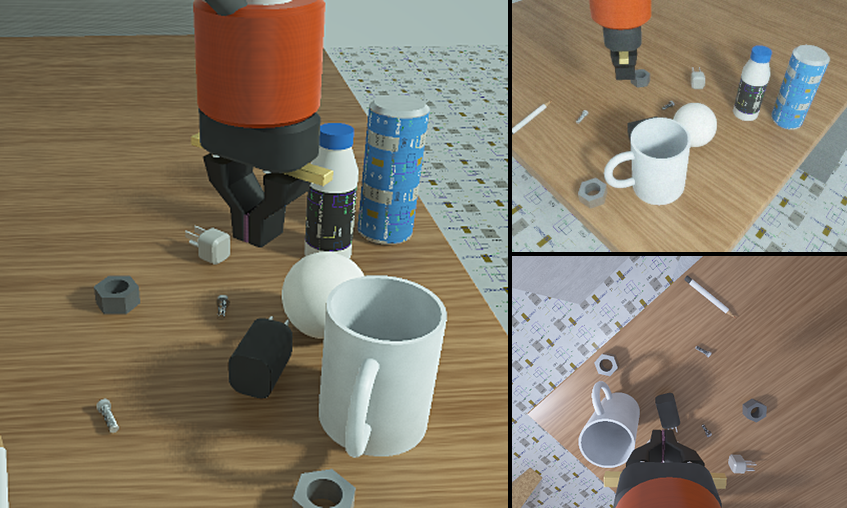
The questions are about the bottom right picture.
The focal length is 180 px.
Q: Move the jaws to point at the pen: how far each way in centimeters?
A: right: 7.1 cm, up: 15.5 cm
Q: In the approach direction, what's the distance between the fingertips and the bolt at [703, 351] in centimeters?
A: 12.6 cm
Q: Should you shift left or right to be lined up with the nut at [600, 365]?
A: left
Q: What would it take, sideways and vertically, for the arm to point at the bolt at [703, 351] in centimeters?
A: right: 6.9 cm, up: 7.2 cm
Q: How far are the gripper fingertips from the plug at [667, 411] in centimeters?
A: 10.2 cm
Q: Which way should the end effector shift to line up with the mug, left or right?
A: left
